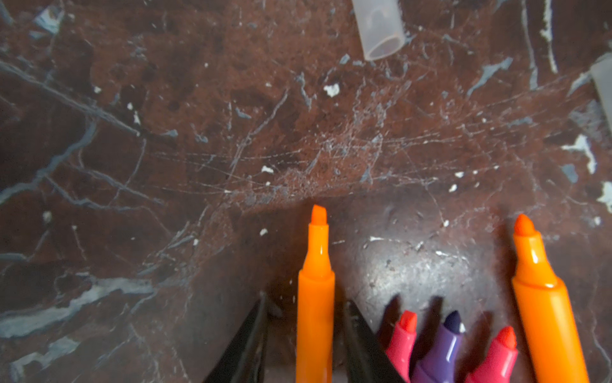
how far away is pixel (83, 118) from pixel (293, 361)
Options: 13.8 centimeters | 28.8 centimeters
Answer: 13.8 centimeters
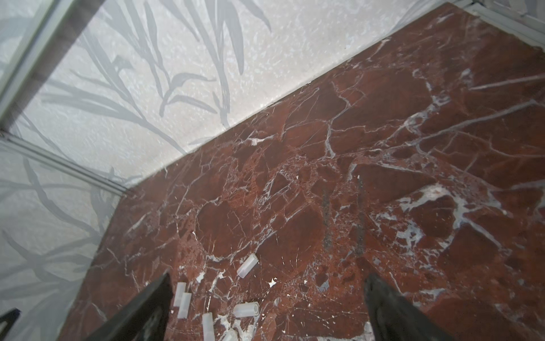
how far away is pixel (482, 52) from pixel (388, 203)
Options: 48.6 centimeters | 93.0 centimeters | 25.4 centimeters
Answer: 25.4 centimeters
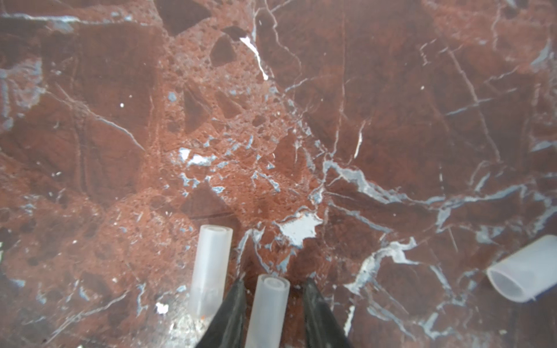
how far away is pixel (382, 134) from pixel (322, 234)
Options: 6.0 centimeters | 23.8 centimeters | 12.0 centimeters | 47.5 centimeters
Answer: 6.0 centimeters
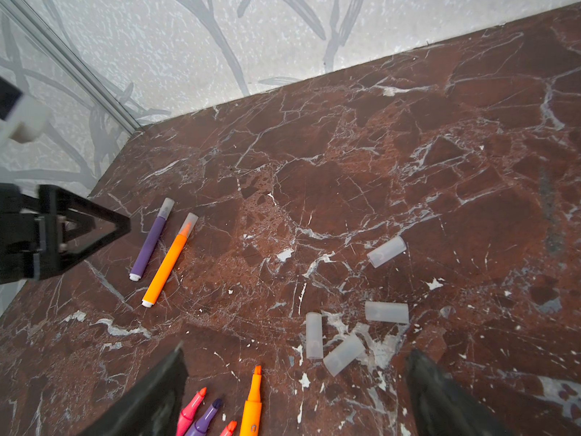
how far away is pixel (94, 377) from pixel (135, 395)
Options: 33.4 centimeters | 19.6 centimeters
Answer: 33.4 centimeters
